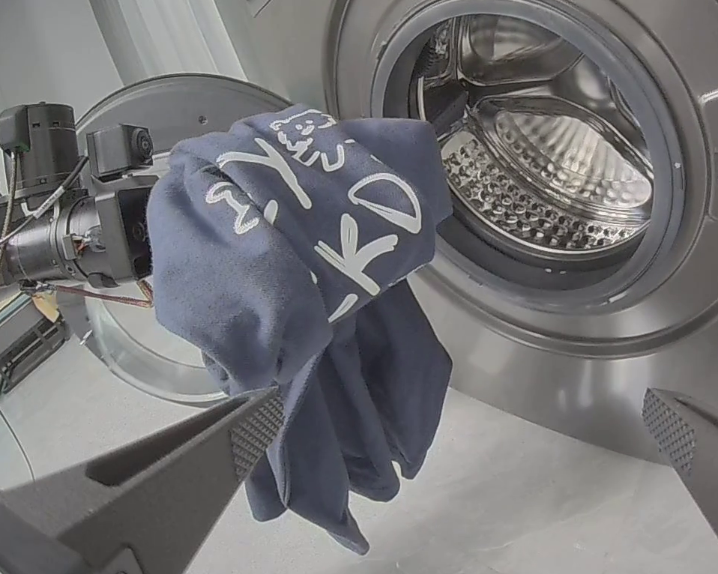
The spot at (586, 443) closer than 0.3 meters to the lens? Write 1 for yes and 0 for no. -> 0
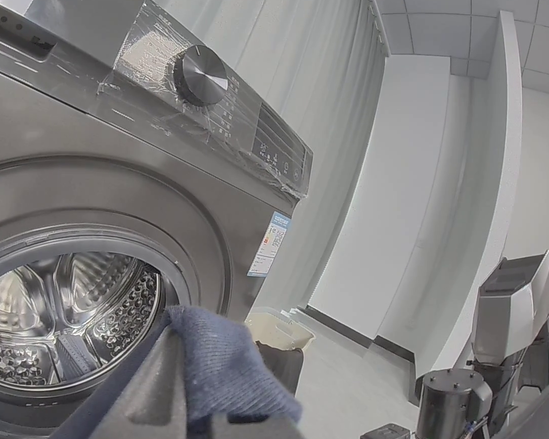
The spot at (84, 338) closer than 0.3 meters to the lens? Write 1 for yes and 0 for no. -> 0
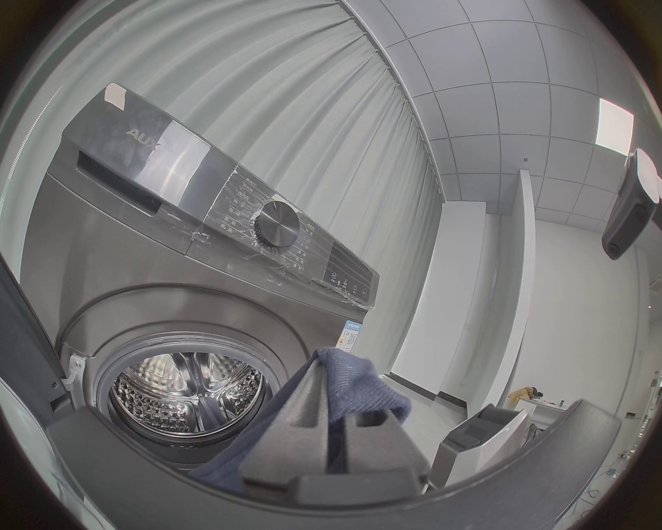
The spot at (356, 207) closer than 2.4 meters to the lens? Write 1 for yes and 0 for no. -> 1
